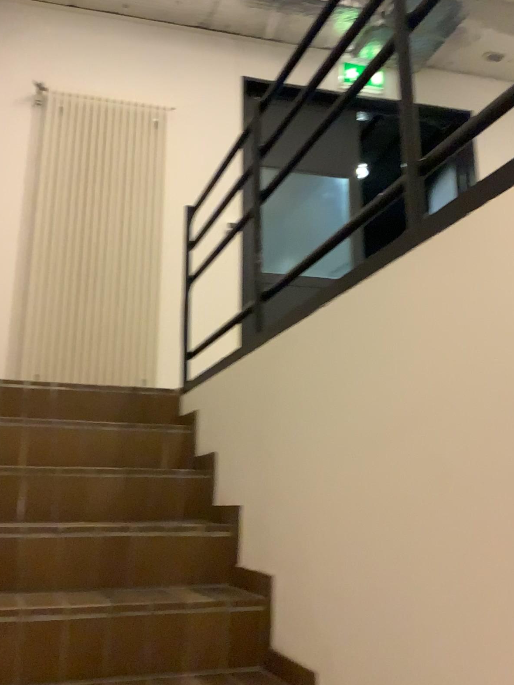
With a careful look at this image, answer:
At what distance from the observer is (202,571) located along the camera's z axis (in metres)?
2.19

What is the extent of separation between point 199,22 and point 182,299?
270 cm

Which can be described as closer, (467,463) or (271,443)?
(467,463)

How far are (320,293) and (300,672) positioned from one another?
91 centimetres

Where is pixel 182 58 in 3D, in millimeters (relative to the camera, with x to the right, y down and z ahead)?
(-520, -1998, 4857)

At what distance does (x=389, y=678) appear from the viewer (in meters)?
1.31

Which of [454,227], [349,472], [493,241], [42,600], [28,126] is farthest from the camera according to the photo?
[28,126]

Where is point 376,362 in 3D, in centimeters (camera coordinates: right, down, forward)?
(25, 4, 149)

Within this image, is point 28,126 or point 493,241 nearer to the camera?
point 493,241

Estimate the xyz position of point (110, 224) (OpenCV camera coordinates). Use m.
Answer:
(-0.92, -0.74, 4.38)

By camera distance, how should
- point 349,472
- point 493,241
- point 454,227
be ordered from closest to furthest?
point 493,241, point 454,227, point 349,472

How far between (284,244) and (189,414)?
6.58 feet

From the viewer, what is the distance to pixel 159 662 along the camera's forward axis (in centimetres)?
184

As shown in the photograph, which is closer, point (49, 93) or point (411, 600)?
point (411, 600)

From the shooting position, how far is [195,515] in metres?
2.41

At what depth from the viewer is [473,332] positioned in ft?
3.92

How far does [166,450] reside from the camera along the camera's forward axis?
105 inches

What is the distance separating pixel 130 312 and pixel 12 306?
0.68 meters

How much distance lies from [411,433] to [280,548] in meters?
0.66

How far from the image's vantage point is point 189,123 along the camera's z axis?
15.5 feet

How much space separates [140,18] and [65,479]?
3681mm

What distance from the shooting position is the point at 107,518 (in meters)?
2.30

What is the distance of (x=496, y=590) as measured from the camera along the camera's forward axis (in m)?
1.08
